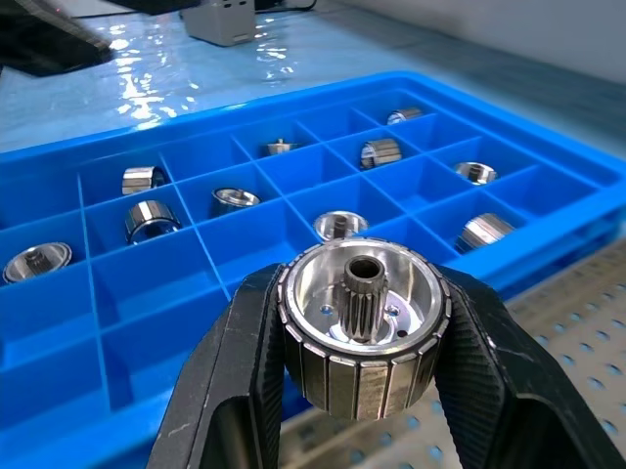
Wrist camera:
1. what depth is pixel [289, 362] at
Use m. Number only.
0.079
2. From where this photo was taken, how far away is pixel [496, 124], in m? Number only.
0.279
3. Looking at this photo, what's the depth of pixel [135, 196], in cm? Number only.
23.8
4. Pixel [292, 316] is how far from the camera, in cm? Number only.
7.5
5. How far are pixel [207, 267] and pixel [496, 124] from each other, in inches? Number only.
8.9
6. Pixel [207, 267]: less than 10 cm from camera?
no
